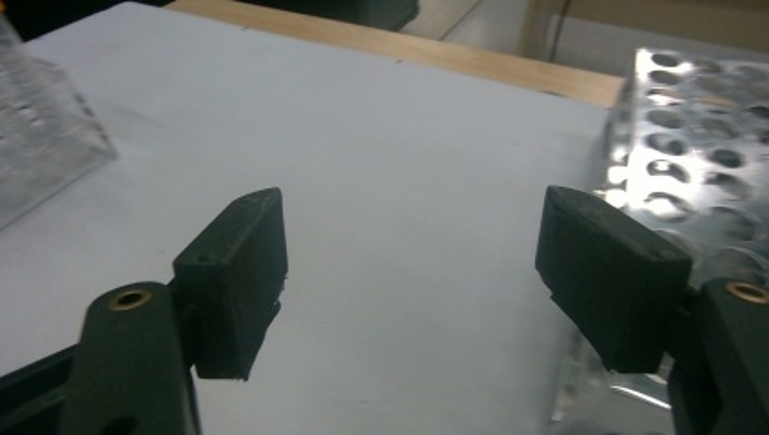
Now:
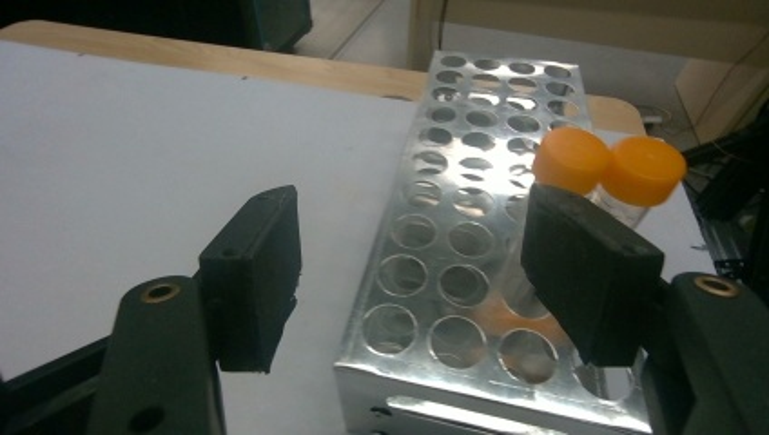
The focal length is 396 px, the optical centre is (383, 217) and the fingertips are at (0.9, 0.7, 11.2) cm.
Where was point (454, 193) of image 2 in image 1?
[708, 210]
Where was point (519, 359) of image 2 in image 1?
out of view
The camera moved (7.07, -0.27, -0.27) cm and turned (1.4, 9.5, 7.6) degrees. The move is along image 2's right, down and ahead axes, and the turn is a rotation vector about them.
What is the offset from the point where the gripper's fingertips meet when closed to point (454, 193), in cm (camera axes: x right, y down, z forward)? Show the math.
In image 1: (708, 210)
Lens distortion: small
Corrected for the turn = (708, 210) rotated by (-1.4, -9.5, -7.6) degrees = (608, 186)
Parallax in x = 608 - 454 = 154 px
Pixels from centre = 608 - 383 = 225 px
Depth = (focal length × move right - pixels from centre × move ahead) / parallax = (396 × 7.07 - 225 × (-0.27)) / 154 = (2799.72 - (-60.75)) / 154 = 2860.47 / 154 = 18.6 cm
Right of the camera = (x - centre x) × depth / focal length = (454 - 383) × 18.6 / 396 = 3.3 cm
Down from the camera = (y - centre y) × depth / focal length = (193 - 217) × 18.6 / 396 = -1.1 cm
From the fingertips = (right, down, depth) - fingertips = (3.3, -1.1, 18.6) - (0.9, 0.7, 11.2) = (2.4, -1.8, 7.4) cm
Would the fingertips close on that exact spot? no
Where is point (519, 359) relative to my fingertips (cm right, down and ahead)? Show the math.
In image 1: out of view, so can't triangulate
Depth ≈ 12.9 cm
Right of the camera = (x - centre x) × depth / focal length = (519 - 383) × 12.9 / 396 = 4.4 cm
Down from the camera = (y - centre y) × depth / focal length = (359 - 217) × 12.9 / 396 = 4.6 cm
From the fingertips = (right, down, depth) - fingertips = (4.4, 4.6, 12.9) - (0.9, 0.7, 11.2) = (3.5, 3.9, 1.7) cm
Would the fingertips close on that exact spot? no
